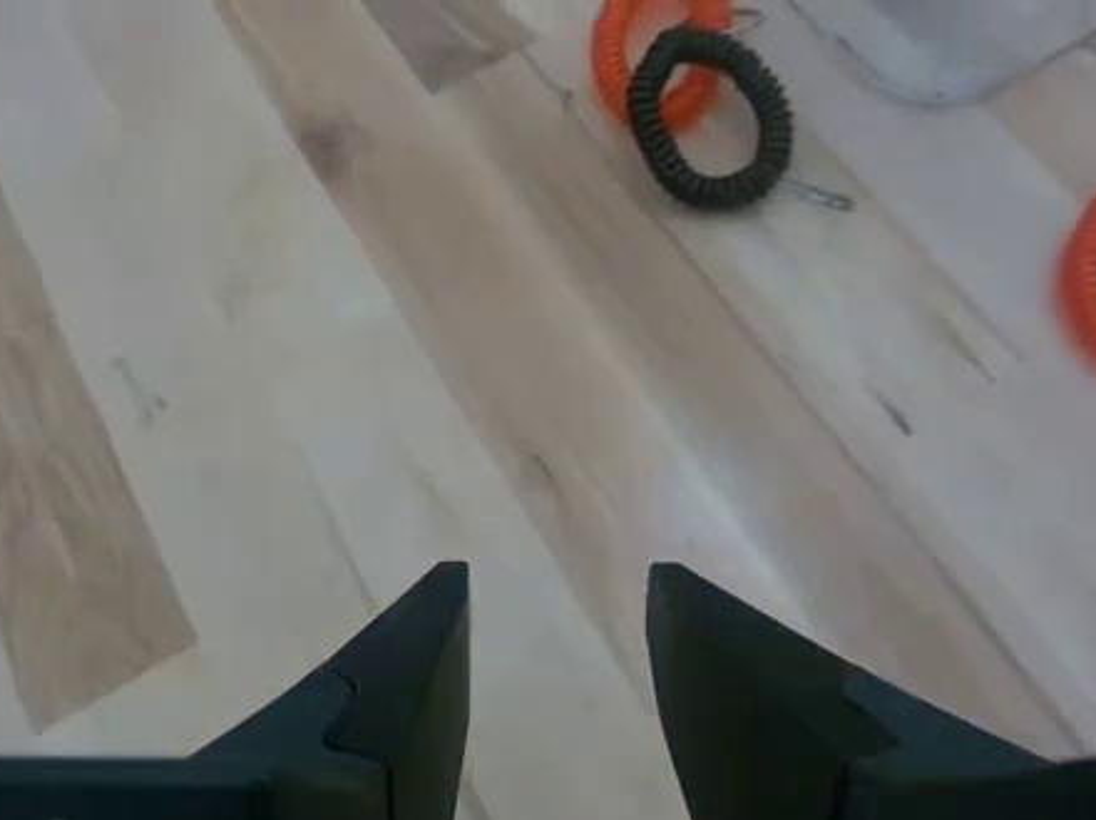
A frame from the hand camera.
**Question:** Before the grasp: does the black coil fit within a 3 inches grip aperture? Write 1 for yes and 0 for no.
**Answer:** 1

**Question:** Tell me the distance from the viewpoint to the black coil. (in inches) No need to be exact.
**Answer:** 9 inches.

